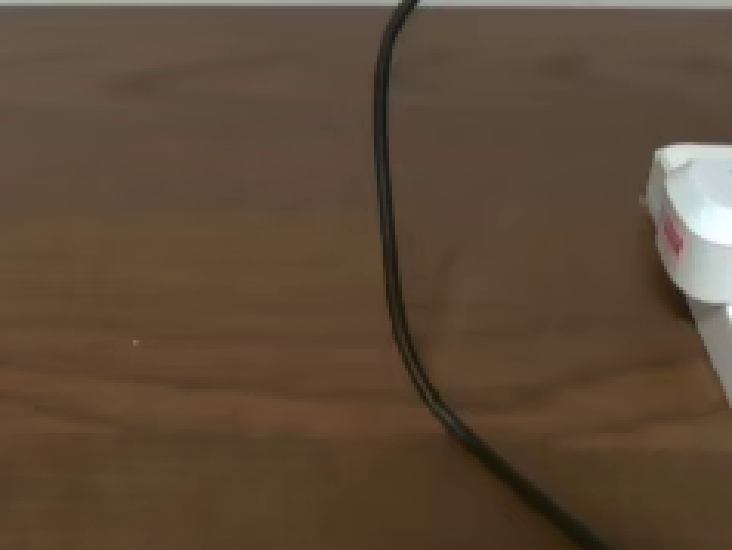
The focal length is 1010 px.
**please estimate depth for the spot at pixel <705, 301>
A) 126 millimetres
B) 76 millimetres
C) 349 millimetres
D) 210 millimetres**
C) 349 millimetres

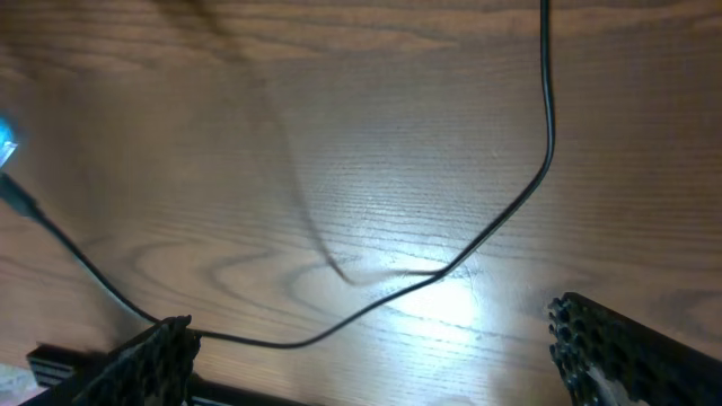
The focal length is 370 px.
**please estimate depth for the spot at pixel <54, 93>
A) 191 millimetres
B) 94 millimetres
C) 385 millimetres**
C) 385 millimetres

